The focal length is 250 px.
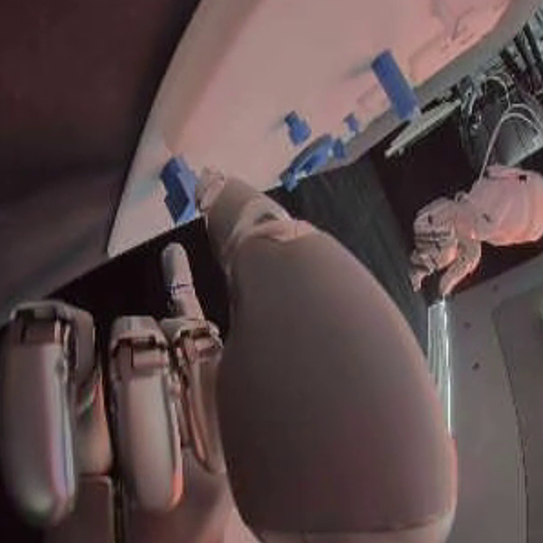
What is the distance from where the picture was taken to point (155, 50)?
63 mm

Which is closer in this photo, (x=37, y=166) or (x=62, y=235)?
(x=37, y=166)

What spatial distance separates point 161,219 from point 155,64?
131mm

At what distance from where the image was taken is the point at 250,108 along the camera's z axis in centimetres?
11.0

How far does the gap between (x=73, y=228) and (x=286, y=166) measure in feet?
0.783

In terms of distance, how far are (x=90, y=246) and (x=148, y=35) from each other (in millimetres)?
128

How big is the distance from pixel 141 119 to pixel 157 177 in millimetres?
43

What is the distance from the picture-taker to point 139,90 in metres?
0.073

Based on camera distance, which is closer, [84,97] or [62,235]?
[84,97]

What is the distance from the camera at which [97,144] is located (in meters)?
0.078

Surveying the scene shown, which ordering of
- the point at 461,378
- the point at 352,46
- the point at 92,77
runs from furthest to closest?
the point at 461,378
the point at 352,46
the point at 92,77

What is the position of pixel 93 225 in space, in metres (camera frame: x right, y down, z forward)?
(-0.105, -0.024, 0.122)

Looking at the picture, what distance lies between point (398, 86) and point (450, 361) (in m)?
2.313

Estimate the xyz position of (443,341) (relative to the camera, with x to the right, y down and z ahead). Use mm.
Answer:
(1639, 496, 1985)

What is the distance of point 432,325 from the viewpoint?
2235 mm

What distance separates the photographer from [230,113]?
10.4 centimetres

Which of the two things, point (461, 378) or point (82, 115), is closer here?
point (82, 115)

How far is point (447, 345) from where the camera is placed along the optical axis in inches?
75.82

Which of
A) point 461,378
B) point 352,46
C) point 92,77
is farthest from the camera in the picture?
point 461,378

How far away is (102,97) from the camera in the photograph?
0.208ft

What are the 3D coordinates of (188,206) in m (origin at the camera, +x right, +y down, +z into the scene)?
(-0.042, -0.027, 0.120)

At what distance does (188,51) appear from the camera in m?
0.069

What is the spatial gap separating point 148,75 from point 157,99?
0.012 m
